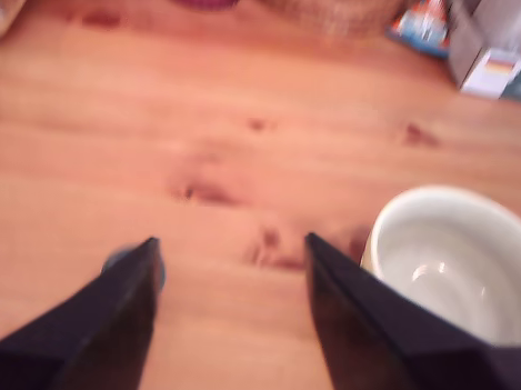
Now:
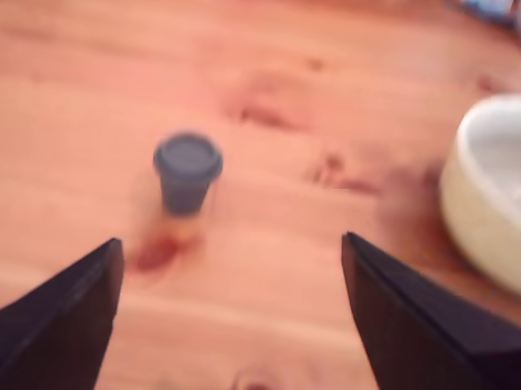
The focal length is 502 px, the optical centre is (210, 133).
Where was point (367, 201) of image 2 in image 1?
[300, 280]
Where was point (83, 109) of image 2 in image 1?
[34, 202]
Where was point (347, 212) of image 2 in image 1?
[280, 293]
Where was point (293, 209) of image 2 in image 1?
[233, 296]
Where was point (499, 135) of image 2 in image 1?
[415, 215]
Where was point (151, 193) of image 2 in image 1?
hidden
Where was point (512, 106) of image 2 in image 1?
[425, 192]
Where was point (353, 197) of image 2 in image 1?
[288, 276]
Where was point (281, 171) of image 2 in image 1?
[223, 254]
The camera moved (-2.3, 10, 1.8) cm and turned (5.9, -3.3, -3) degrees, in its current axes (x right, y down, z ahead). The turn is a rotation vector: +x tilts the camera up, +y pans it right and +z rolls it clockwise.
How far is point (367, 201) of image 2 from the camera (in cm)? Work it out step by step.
In image 1: (300, 280)
Lens distortion: small
Without the rotation = (300, 280) rotated by (-5.9, 3.3, 3) degrees = (325, 346)
Parallax in y = 346 − 201 = 145 px
Pixels from centre = 346 − 133 = 213 px
Depth = (focal length × move down − pixels from centre × move ahead) / parallax = (502 × 10 − 213 × 1.8) / 145 = (5020 − 383.4) / 145 = 4636.6 / 145 = 32.0 cm
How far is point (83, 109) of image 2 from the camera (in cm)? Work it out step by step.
In image 1: (34, 202)
Lens distortion: small
Without the rotation = (34, 202) rotated by (-5.9, 3.3, 3) degrees = (58, 245)
Parallax in y = 245 − 109 = 136 px
Pixels from centre = 245 − 133 = 112 px
Depth = (focal length × move down − pixels from centre × move ahead) / parallax = (502 × 10 − 112 × 1.8) / 136 = (5020 − 201.6) / 136 = 4818.4 / 136 = 35.4 cm
